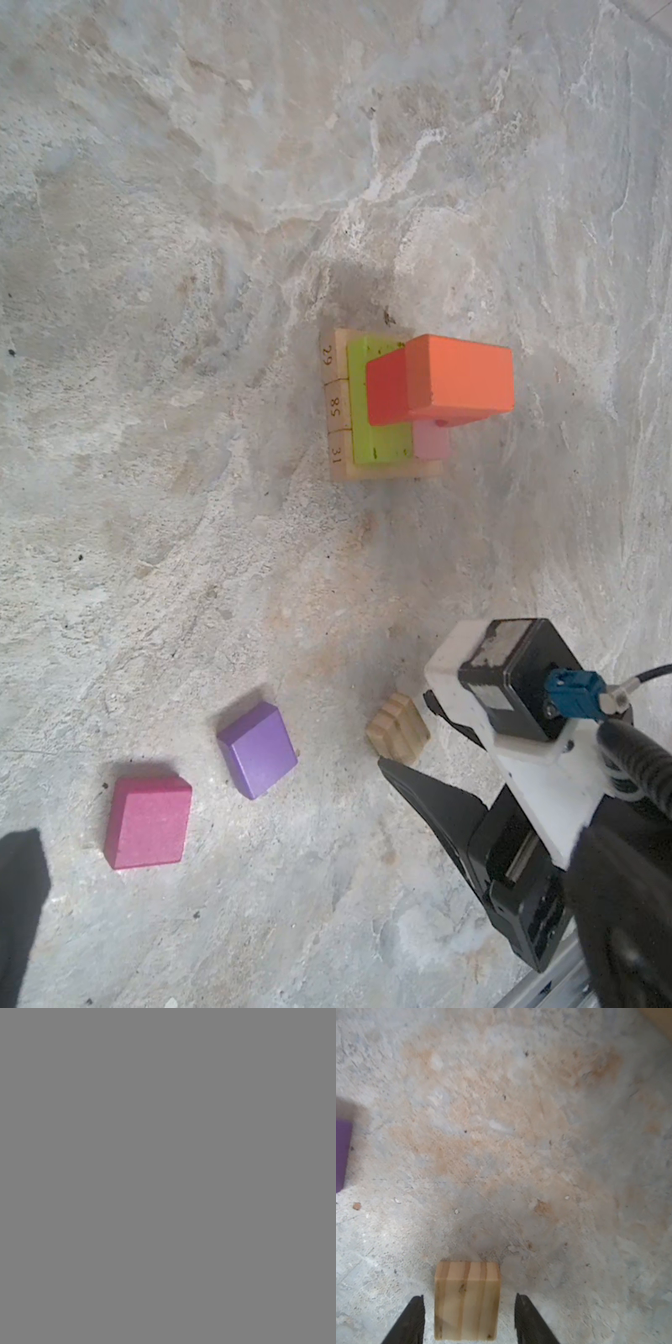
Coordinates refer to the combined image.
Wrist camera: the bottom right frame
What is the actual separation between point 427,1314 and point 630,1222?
4.42 inches

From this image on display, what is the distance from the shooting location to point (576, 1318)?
12.0 cm

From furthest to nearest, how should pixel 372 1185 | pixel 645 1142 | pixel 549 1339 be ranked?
1. pixel 645 1142
2. pixel 372 1185
3. pixel 549 1339

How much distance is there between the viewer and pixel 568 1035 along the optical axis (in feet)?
0.32

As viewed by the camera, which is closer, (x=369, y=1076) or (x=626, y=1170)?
(x=369, y=1076)

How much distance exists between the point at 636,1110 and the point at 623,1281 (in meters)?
0.08

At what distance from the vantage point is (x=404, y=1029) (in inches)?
3.33

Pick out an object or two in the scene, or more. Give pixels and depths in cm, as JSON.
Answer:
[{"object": "ridged block", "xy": [467, 1301], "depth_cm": 9.1}]

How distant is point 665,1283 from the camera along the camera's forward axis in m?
0.13

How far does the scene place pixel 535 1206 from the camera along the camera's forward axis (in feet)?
0.35

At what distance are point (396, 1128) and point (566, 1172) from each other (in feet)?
0.26

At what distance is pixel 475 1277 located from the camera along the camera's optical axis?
0.09 meters

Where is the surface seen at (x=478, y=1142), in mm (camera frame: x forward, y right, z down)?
(97, -12, -14)

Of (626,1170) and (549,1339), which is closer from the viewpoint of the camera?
(549,1339)

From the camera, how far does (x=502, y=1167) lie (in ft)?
0.33

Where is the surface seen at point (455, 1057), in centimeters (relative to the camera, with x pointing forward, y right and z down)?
(9.0, -2.1, -4.7)

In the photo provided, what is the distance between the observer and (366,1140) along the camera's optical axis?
8.7 cm

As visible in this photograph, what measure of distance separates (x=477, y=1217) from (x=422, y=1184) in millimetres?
30
